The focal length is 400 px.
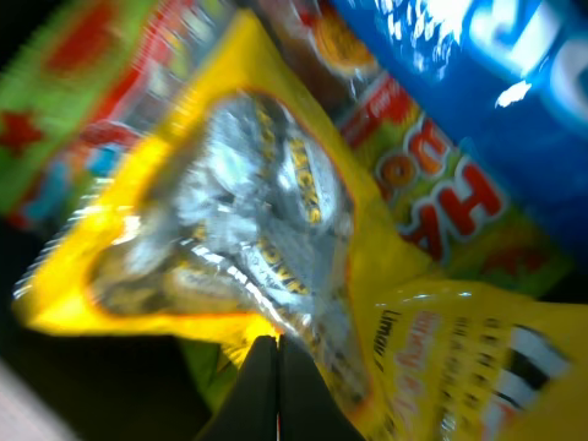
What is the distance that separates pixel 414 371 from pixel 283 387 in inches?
1.86

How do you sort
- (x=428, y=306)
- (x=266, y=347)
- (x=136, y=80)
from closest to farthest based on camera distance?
(x=266, y=347)
(x=428, y=306)
(x=136, y=80)

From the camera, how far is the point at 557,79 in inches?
4.04

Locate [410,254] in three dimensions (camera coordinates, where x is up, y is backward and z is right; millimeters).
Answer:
(-11, -127, 37)

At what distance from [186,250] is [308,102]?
53 mm

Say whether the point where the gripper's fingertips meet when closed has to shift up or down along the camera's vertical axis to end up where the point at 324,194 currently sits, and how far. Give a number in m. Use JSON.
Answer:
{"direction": "up", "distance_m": 0.041}

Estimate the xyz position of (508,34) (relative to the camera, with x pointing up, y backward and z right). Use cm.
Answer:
(4.7, -10.2, 5.4)

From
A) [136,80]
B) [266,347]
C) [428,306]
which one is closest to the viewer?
[266,347]

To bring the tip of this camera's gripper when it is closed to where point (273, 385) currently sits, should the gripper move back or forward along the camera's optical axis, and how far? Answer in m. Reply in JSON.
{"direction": "back", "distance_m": 0.024}

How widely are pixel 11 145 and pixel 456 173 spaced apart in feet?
0.491

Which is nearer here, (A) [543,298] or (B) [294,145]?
(B) [294,145]

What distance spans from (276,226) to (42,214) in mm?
92

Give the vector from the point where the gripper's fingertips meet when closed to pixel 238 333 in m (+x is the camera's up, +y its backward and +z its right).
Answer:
(0.002, -0.018, -0.011)

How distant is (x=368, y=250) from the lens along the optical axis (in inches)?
4.53

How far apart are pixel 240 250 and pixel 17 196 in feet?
0.301

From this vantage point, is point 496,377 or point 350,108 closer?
point 496,377

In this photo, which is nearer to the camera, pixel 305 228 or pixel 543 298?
pixel 305 228

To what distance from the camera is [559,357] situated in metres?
0.092

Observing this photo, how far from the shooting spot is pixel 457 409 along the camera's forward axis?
0.306ft

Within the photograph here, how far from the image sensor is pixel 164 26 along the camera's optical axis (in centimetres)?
13.0

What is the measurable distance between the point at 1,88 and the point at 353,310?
0.440ft

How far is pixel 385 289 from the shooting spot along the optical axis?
118mm

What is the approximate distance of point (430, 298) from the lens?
4.46 inches

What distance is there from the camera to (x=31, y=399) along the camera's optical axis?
0.326 ft

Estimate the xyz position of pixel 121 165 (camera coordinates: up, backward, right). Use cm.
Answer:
(1.5, -10.7, -4.7)

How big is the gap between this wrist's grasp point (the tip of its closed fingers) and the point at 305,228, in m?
0.035

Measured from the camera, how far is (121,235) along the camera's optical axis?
10.4cm
